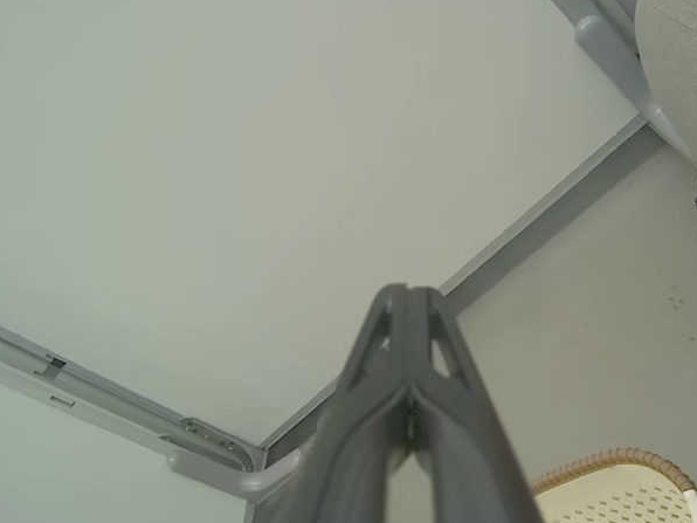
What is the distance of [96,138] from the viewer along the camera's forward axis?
814mm

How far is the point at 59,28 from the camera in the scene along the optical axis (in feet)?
2.400

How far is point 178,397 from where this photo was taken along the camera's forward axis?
1.101 metres

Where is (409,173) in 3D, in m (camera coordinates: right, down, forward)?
(0.090, -0.128, 0.829)

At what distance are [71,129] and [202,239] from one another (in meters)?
0.234

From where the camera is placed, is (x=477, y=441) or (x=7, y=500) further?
(x=7, y=500)

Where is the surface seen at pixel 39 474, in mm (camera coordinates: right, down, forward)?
(-452, 312, 868)

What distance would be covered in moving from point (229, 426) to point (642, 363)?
0.791 m

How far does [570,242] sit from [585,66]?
10.26 inches

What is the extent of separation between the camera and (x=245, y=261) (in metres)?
0.925

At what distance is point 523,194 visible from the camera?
0.841m

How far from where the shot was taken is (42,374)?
1.011 meters

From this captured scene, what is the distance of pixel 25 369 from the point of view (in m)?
1.000

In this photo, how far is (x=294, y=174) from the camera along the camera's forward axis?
32.91 inches

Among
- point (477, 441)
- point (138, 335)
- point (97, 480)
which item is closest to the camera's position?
point (477, 441)

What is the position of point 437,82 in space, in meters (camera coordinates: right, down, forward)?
(0.119, -0.238, 0.753)

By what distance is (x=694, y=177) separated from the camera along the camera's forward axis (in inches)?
28.10

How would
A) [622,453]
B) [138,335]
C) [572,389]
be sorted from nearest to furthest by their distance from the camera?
1. [622,453]
2. [572,389]
3. [138,335]

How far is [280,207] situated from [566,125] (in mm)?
430

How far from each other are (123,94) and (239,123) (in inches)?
6.05

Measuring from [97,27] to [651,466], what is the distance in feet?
2.515

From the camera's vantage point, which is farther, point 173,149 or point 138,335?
point 138,335

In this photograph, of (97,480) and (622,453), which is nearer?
(622,453)
